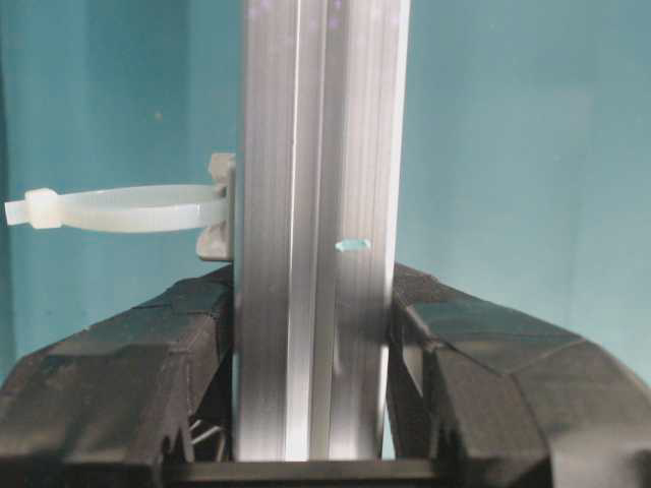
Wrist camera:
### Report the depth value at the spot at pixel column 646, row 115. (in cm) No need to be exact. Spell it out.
thirty-four centimetres

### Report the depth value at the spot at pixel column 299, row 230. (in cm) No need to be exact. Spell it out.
twelve centimetres

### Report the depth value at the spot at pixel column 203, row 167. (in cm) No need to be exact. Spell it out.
thirty-seven centimetres

